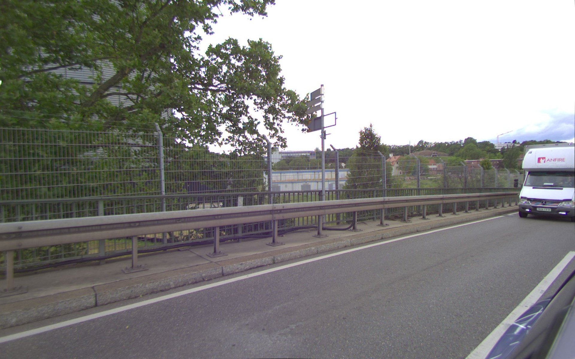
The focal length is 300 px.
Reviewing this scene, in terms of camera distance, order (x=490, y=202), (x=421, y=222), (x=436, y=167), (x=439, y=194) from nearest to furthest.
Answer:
(x=421, y=222) < (x=439, y=194) < (x=436, y=167) < (x=490, y=202)

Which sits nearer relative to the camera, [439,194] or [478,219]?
[439,194]

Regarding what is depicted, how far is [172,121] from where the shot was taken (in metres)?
7.22

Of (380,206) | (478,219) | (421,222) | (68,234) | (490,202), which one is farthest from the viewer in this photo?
(68,234)

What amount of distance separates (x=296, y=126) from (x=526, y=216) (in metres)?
10.4

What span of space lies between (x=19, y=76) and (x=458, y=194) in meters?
13.6

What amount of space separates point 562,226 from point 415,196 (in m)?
5.24

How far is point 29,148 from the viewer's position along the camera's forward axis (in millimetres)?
5177

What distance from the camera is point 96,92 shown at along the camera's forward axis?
290 inches

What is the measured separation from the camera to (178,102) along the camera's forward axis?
7.36m

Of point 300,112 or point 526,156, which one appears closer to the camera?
point 300,112

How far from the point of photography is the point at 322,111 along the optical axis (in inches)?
302

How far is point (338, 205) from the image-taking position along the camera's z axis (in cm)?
803

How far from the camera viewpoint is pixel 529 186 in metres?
12.7

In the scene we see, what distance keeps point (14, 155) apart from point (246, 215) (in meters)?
3.94

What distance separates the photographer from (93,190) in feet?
18.1

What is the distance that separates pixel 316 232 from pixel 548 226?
20630 mm

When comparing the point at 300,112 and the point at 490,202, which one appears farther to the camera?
the point at 490,202

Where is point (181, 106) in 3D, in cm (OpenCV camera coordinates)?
(-275, -180, 801)

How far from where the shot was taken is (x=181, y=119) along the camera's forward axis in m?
7.20

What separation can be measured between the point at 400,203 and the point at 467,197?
536 centimetres

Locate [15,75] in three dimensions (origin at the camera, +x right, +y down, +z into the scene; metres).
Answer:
(-4.88, -1.76, 5.42)

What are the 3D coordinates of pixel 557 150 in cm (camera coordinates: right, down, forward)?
(1157, -106, 1257)
